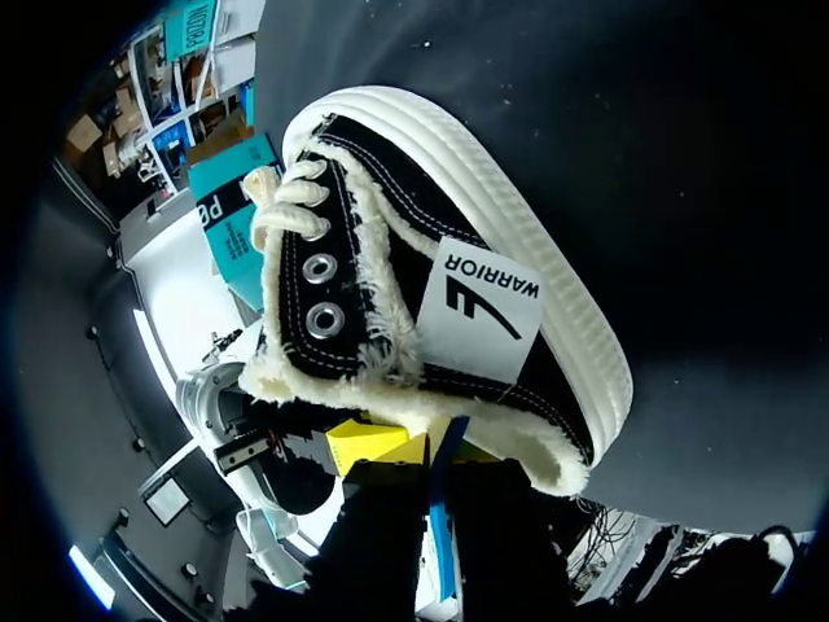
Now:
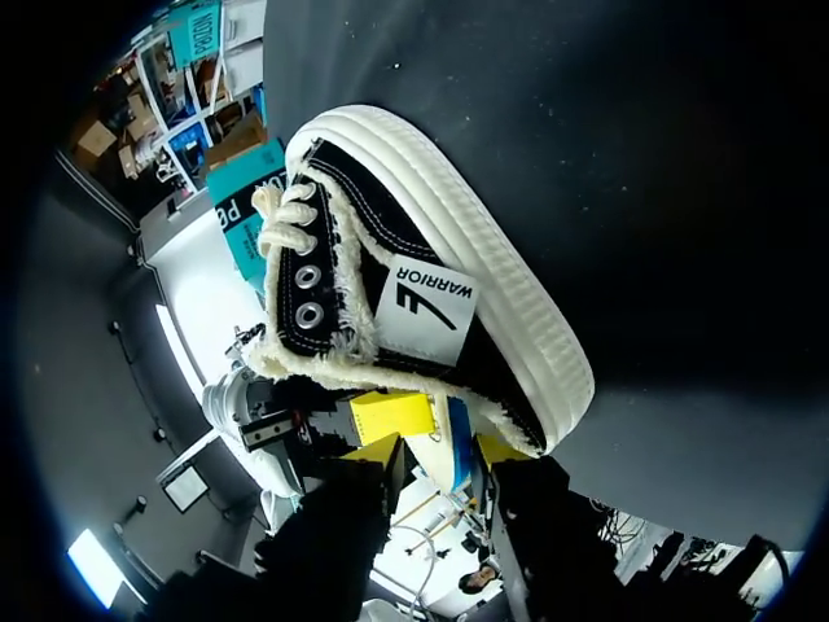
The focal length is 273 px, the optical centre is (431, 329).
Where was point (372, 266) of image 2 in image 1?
[406, 254]
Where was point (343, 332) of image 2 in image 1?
[375, 343]
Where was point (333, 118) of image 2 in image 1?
[347, 95]
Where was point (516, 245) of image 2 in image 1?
[560, 241]
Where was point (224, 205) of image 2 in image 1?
[206, 201]
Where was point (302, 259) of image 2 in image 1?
[311, 246]
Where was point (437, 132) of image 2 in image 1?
[468, 115]
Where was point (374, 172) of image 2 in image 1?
[404, 149]
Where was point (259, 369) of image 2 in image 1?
[256, 391]
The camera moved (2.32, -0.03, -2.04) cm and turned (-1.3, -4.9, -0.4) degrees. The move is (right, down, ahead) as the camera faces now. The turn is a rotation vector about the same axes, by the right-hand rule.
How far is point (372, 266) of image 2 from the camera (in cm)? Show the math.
Match in image 1: (406, 254)
Lens distortion: small
With the camera's turn undone = (406, 254) rotated by (1.3, 4.9, 0.4) degrees = (430, 248)
Parallax in x = 430 - 372 = 58 px
Pixels from centre = 430 - 431 = -1 px
Depth = (focal length × move right - pixels from centre × move ahead) / parallax = (273 × 2.32 - (-1) × (-2.04)) / 58 = (633.36 - 2.04) / 58 = 631.32 / 58 = 10.9 cm
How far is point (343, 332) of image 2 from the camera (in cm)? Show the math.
Match in image 1: (375, 343)
Lens distortion: small
With the camera's turn undone = (375, 343) rotated by (1.3, 4.9, 0.4) degrees = (399, 336)
Parallax in x = 399 - 343 = 56 px
Pixels from centre = 399 - 431 = -32 px
Depth = (focal length × move right - pixels from centre × move ahead) / parallax = (273 × 2.32 - (-32) × (-2.04)) / 56 = (633.36 - 65.28) / 56 = 568.08 / 56 = 10.1 cm
